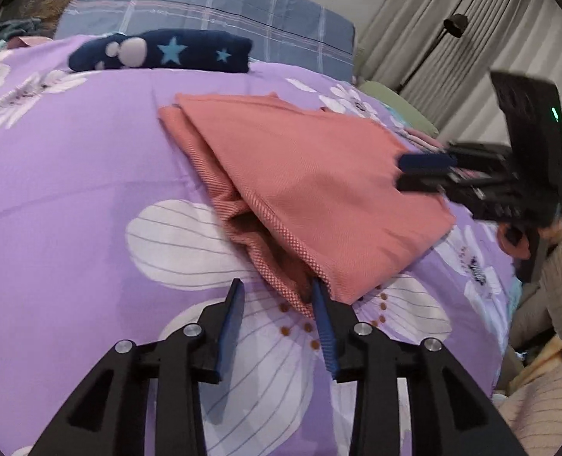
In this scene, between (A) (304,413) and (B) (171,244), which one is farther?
(B) (171,244)

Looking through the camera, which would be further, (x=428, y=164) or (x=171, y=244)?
(x=428, y=164)

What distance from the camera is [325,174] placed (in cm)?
20.2

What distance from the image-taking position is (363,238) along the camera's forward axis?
18.1 cm

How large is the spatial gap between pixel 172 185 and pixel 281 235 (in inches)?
3.35

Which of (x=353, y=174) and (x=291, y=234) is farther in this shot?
(x=353, y=174)

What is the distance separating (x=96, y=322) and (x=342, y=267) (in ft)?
0.476

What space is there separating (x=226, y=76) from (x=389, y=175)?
29.6 cm

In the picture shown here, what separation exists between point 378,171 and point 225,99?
203 millimetres

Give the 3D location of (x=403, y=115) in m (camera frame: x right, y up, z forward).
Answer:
(0.651, 0.596, 1.046)

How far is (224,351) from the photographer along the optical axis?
2.84 inches

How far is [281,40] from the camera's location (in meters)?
0.866

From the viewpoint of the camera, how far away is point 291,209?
0.159 meters

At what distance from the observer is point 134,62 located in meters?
0.294

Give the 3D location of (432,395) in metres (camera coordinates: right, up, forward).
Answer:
(0.041, -0.046, 0.042)

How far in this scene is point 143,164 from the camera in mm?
148

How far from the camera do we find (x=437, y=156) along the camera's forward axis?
0.171 meters

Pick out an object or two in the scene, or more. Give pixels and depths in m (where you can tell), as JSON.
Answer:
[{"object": "purple flowered bedspread", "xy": [68, 190]}, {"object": "salmon-pink ribbed garment", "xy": [304, 178], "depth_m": 0.184}]
